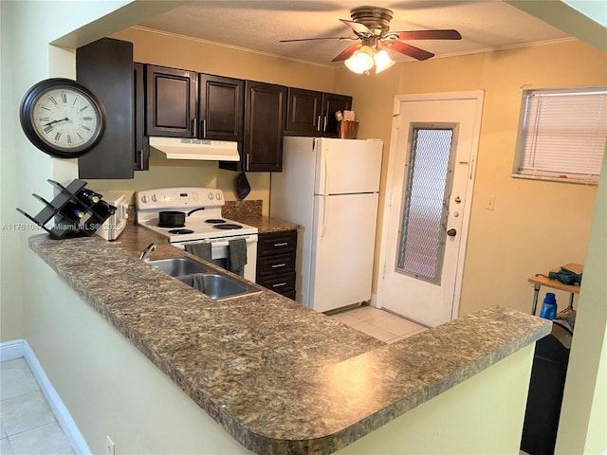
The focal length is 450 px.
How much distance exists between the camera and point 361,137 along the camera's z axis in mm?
4691

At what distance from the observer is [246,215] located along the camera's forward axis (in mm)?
4406

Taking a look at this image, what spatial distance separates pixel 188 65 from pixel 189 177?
95 centimetres

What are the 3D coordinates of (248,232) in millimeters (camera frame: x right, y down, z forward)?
(-461, 43, 3729)

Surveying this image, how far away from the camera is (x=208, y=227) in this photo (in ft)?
12.3

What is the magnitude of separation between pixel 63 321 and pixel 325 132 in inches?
121

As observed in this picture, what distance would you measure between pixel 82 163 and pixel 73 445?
4.97 feet

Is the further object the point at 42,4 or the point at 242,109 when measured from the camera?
the point at 242,109

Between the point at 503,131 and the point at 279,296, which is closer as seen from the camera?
the point at 279,296

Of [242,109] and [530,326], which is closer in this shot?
[530,326]

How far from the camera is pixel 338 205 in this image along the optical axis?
13.7ft

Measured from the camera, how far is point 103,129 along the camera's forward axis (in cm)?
237

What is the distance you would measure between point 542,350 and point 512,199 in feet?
4.96

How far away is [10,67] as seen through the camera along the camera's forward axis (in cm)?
285

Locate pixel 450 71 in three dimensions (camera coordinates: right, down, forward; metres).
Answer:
(1.27, -1.35, 3.89)

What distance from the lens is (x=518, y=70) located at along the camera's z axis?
3.46 metres

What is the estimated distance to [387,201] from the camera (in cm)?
447

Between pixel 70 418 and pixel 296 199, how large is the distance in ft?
8.36

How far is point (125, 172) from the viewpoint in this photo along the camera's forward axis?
2.73 meters

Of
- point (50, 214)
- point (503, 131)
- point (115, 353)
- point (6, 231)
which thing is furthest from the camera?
point (503, 131)

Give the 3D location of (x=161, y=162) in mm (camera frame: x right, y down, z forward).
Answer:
(-1210, -555, 3826)

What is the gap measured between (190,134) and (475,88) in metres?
2.38

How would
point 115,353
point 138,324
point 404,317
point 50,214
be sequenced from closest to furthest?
1. point 138,324
2. point 115,353
3. point 50,214
4. point 404,317
